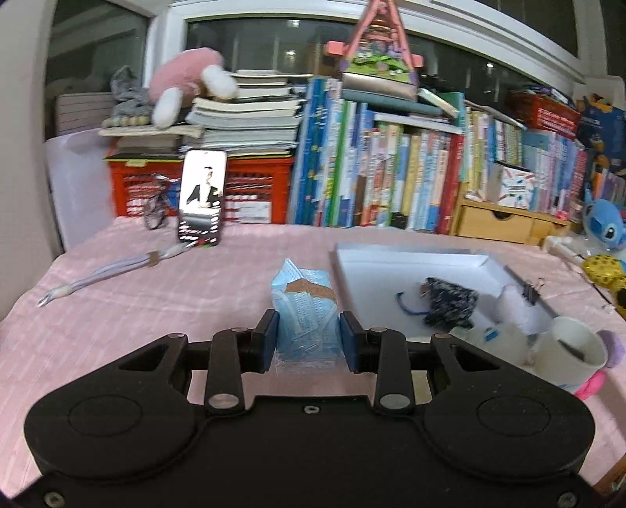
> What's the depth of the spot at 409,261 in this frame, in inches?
17.9
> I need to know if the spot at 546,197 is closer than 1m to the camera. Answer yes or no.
Yes.
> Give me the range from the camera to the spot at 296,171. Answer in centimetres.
54.6
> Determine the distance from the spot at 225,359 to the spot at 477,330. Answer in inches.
12.9
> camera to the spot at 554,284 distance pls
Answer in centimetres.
43.4
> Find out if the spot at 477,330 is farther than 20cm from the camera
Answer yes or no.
Yes.
